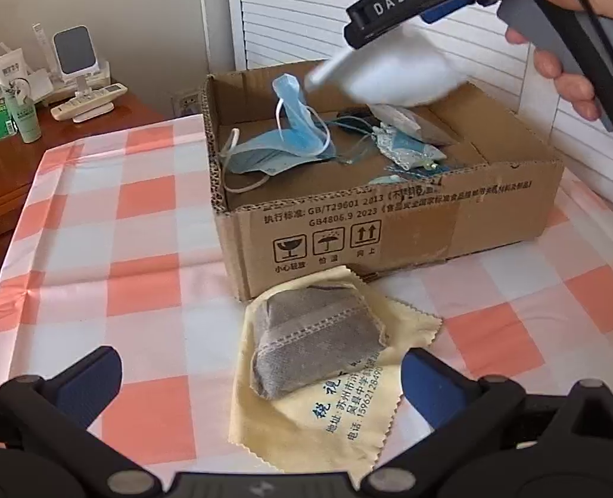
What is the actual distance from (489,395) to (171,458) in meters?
0.189

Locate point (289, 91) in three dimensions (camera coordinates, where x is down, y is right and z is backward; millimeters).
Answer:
(-126, -12, -341)

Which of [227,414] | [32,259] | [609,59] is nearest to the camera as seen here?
[609,59]

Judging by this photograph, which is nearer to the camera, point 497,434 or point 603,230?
point 497,434

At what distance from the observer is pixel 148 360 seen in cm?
26.3

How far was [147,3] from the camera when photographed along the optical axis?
85.5cm

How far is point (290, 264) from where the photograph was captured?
11.06 inches

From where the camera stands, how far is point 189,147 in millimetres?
456

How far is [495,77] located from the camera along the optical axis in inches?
21.45

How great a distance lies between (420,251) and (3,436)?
0.275 meters

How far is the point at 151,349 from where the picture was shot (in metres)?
0.270

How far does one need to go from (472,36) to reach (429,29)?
0.076m

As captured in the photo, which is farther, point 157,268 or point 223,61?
point 223,61

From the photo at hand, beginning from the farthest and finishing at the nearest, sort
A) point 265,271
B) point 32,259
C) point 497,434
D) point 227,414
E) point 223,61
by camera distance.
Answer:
point 223,61, point 32,259, point 265,271, point 227,414, point 497,434

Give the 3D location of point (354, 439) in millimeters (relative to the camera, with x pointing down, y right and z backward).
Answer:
(104, 28, -225)

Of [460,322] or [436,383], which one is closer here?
[436,383]

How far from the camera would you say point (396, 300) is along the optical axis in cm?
29.9

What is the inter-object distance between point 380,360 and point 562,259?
0.185 meters

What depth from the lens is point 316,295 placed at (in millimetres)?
268

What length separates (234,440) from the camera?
0.712 ft

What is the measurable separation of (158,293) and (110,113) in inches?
19.81

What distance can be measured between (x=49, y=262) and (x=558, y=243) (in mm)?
426

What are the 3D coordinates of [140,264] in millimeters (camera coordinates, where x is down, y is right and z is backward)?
(12, -128, -326)
